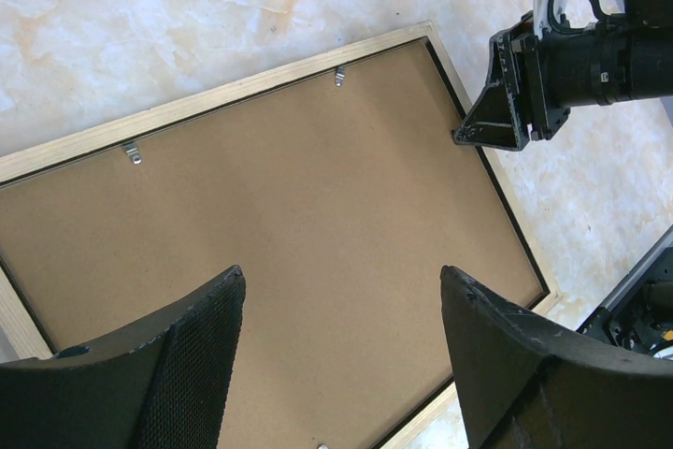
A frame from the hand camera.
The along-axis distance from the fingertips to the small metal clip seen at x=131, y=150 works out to 6.1 inches.
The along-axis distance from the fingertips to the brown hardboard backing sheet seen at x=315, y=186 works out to 7.0 inches.
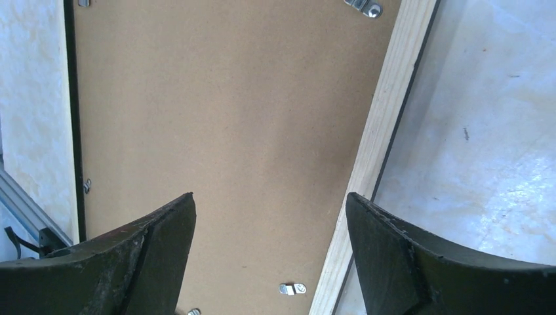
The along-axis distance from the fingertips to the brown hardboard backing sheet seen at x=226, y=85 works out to 4.1 inches.
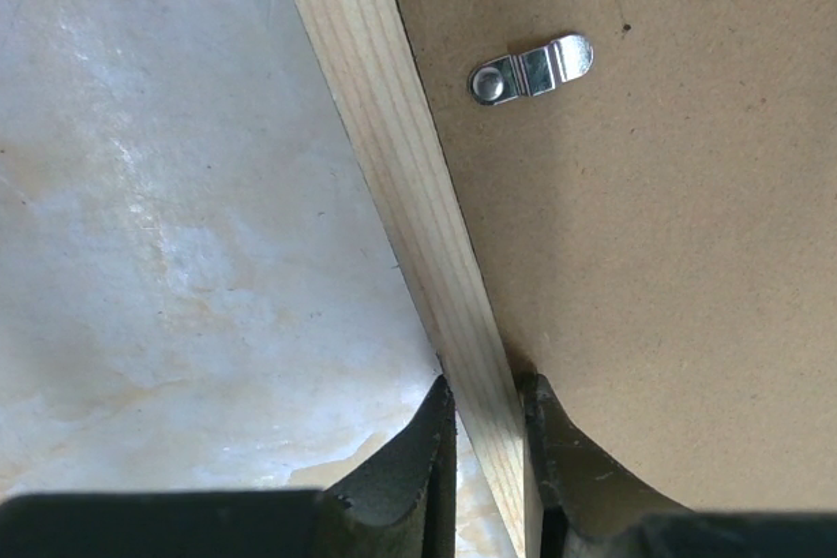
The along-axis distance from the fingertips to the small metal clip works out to 1.0 inches.
